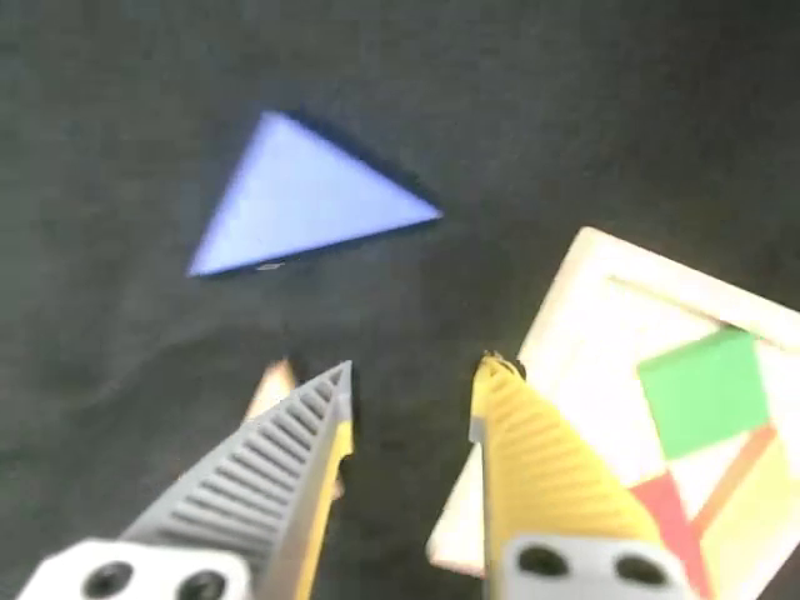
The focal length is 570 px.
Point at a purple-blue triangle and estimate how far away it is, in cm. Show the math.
Location: (298, 194)
Endpoints: (283, 115), (316, 247)
Apparent size = sqrt((316 - 283)^2 + (247 - 115)^2) = 136 px
True size: about 3.1 cm
Distance from the camera = focal length * true size / apparent size = 570 * 3.1 / 136 = 13.0 cm
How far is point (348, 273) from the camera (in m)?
0.152
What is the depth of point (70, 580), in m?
0.069
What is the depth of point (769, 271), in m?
0.157
